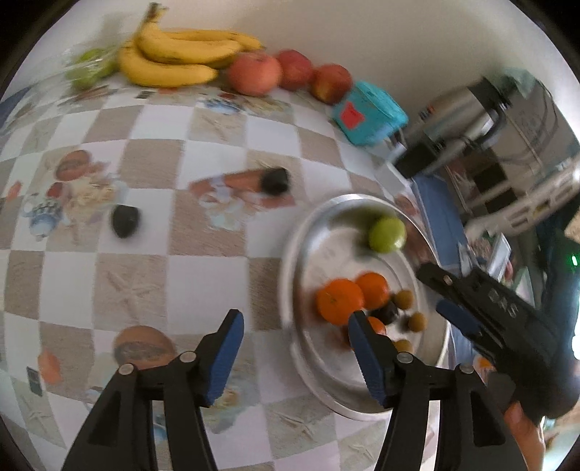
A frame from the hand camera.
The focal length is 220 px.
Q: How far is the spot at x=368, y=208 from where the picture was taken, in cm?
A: 23.5 centimetres
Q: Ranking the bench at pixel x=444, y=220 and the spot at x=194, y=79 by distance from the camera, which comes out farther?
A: the bench at pixel x=444, y=220
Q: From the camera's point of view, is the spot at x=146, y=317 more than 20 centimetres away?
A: no
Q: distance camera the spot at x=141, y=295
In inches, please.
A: 5.5 inches
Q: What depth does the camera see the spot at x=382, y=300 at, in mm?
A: 193 millimetres
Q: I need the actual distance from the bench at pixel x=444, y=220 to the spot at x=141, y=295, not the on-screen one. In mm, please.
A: 490 millimetres
